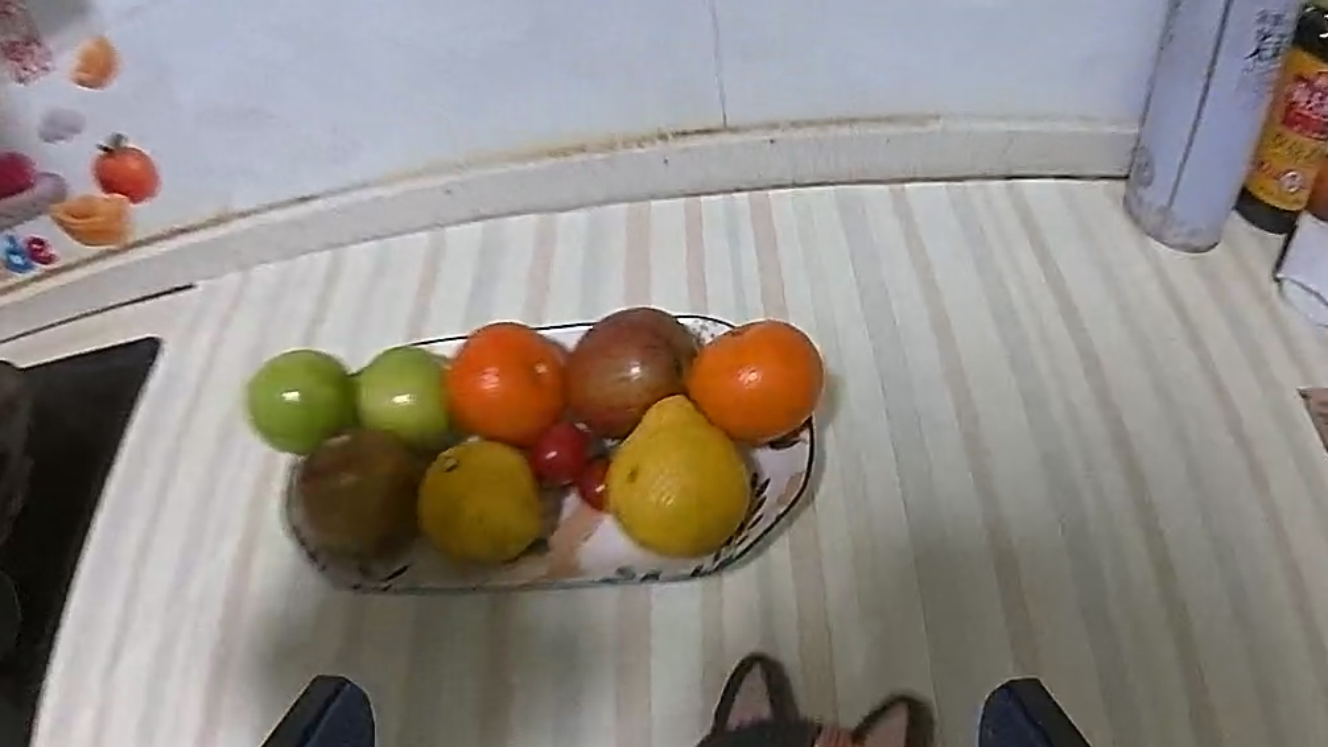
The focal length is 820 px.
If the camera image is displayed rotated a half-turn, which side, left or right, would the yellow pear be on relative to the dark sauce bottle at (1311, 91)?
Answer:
Right
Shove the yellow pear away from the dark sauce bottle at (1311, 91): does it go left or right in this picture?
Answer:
Left
